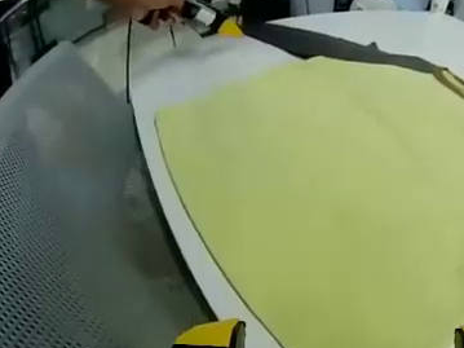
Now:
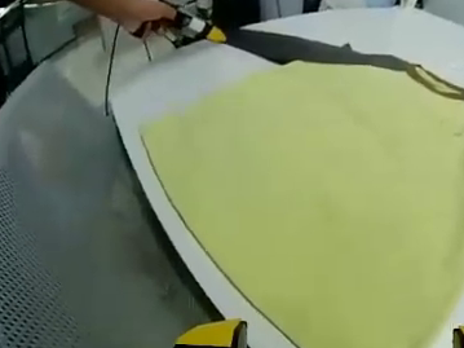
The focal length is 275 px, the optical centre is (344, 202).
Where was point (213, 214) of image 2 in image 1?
[219, 207]
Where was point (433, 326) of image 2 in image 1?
[439, 343]
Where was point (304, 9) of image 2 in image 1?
[334, 9]
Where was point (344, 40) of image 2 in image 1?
[370, 39]
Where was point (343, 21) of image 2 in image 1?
[371, 21]
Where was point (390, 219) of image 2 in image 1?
[405, 226]
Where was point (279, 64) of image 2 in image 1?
[302, 58]
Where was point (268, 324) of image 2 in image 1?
[262, 327]
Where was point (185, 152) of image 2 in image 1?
[198, 141]
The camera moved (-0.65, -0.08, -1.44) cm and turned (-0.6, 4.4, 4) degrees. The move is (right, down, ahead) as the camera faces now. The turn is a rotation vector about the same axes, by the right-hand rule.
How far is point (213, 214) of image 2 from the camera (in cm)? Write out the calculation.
In image 1: (219, 207)
Lens distortion: too large to triangulate
Depth ≈ 21.0 cm
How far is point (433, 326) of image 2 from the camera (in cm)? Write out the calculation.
In image 1: (439, 343)
Lens distortion: too large to triangulate
Depth ≈ 17.1 cm
